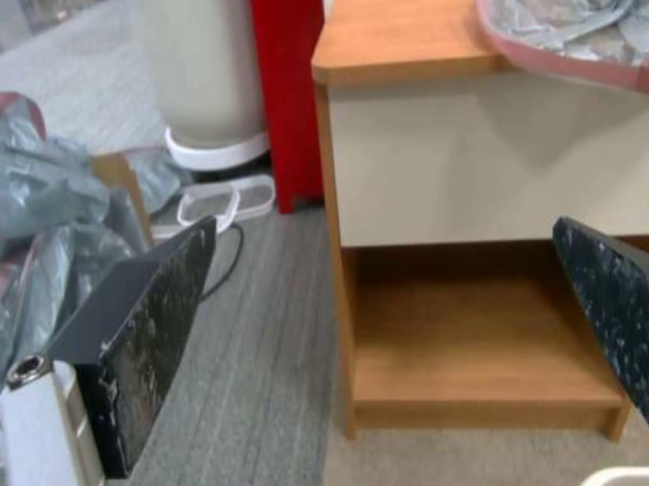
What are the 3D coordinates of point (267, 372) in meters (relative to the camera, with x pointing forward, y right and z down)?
(0.730, -0.099, 0.169)

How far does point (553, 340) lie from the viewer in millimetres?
612

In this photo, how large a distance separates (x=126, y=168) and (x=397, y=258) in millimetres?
575

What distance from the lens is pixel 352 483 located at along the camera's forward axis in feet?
1.925

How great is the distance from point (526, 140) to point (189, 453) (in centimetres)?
57.5

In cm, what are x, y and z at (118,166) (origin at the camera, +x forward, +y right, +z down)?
(83.7, -41.3, -11.7)

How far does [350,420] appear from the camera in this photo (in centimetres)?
60.3

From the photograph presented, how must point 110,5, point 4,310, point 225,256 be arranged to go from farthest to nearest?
1. point 110,5
2. point 225,256
3. point 4,310

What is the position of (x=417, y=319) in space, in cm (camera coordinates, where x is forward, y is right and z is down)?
(67.2, 15.3, 9.3)

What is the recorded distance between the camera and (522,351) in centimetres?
60.6

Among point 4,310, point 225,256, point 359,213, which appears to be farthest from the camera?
point 225,256

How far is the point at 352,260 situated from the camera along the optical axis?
610mm

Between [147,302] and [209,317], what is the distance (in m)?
0.769

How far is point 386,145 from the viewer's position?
1.327ft

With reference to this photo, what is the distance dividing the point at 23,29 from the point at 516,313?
11.186 ft

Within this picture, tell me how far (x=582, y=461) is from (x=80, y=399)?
66.3 centimetres

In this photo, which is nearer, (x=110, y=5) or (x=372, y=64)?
(x=372, y=64)

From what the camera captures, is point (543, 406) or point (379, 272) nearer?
point (543, 406)

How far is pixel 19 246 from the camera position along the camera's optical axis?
678 millimetres

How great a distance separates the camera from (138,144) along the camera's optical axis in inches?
55.85

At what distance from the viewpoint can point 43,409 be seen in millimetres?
70

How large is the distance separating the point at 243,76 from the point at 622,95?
846 millimetres

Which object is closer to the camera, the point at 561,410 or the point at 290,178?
the point at 561,410
